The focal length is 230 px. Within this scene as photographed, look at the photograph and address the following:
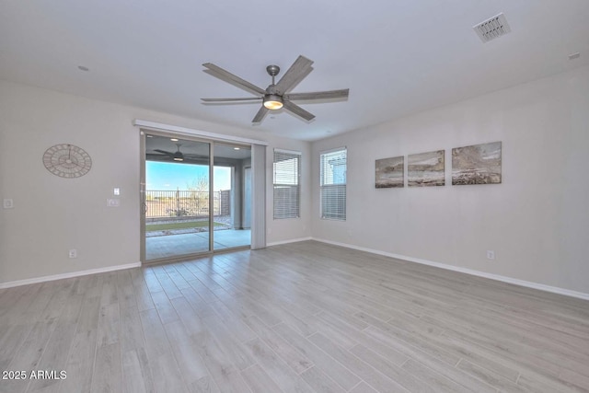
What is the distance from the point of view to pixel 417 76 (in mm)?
3004

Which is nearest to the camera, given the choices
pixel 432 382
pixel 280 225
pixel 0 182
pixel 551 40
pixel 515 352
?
pixel 432 382

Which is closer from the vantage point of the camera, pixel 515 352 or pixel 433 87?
pixel 515 352

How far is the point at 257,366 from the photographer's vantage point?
1712 mm

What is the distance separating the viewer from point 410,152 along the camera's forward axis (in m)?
4.46

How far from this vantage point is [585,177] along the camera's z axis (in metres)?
2.80

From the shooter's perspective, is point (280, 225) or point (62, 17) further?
point (280, 225)

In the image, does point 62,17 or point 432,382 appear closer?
point 432,382

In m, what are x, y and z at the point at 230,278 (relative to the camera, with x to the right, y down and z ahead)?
(-0.98, 1.25, 3.52)

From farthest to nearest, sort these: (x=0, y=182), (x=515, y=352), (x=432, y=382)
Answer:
(x=0, y=182), (x=515, y=352), (x=432, y=382)

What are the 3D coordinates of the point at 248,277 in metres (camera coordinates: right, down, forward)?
(-0.71, 1.26, 3.56)

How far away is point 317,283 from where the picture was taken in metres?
3.31

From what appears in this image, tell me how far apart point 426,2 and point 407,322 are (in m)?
2.87

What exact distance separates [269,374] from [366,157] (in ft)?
15.0

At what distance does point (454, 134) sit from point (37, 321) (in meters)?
5.94

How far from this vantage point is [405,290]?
307 cm

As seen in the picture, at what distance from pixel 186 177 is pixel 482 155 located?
19.0 feet

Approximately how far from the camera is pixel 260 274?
3.69 meters

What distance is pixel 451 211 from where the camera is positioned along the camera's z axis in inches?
154

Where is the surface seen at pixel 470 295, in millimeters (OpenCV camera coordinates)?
(2227, 1256, 2902)

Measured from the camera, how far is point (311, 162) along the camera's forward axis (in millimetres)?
6656

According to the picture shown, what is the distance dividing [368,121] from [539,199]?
294cm

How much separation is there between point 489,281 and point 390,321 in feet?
7.19
